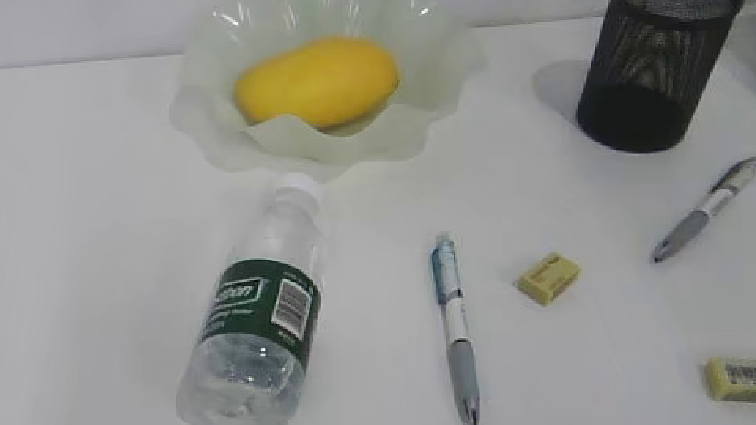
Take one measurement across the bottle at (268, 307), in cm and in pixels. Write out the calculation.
Actual size ≈ 5.5 cm
Opposite edges: (216, 288), (313, 324)
Size in pixels = √((313 − 216)² + (324 − 288)²) = 103 px
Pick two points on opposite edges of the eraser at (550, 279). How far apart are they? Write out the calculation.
Actual size ≈ 2.3 cm
Opposite edges: (537, 263), (561, 292)
Size in pixels = √((561 − 537)² + (292 − 263)²) = 38 px
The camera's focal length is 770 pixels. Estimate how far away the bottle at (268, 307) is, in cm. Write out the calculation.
Distance = focal length × actual size ÷ size in pixels = 770 × 5.5 ÷ 103 = 41.1 cm
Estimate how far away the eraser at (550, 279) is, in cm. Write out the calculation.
Distance = focal length × actual size ÷ size in pixels = 770 × 2.3 ÷ 38 = 46.6 cm
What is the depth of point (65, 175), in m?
0.55
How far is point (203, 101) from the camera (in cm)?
60.4
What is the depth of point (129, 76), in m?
0.63
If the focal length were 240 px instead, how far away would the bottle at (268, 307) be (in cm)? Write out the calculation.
Distance = focal length × actual size ÷ size in pixels = 240 × 5.5 ÷ 103 = 12.8 cm
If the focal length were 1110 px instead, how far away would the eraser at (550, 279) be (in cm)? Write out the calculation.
Distance = focal length × actual size ÷ size in pixels = 1110 × 2.3 ÷ 38 = 67.2 cm
